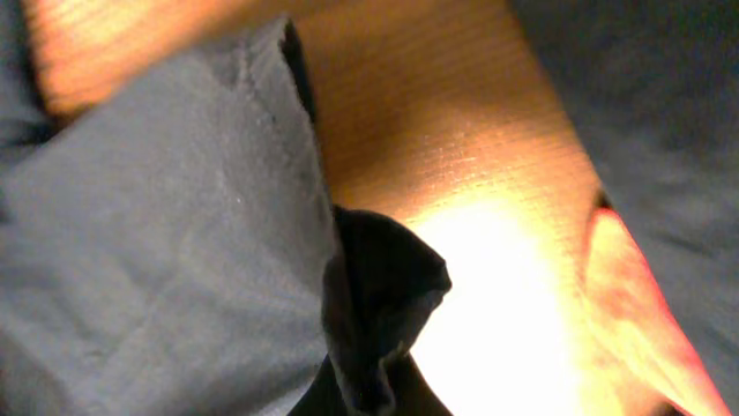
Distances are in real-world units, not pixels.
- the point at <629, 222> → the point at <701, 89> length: 4.5 cm
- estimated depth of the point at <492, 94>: 14.6 cm
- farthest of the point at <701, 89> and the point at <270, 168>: The point at <270, 168>
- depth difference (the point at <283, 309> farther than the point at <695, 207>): 9.0 cm
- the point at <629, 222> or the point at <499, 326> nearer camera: The point at <629, 222>
